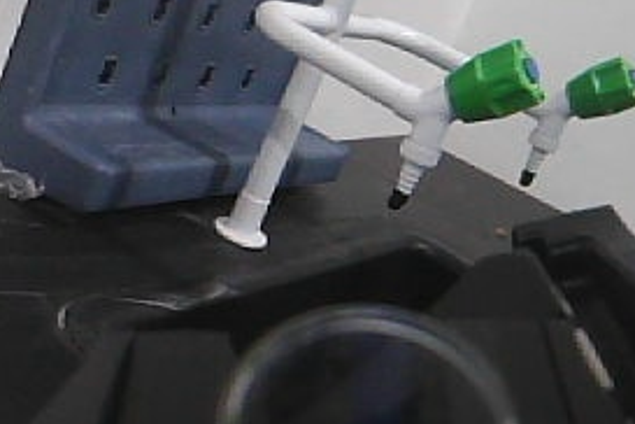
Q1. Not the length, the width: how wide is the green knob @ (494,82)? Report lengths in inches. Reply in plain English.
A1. Around 2.1 inches, I'd say.

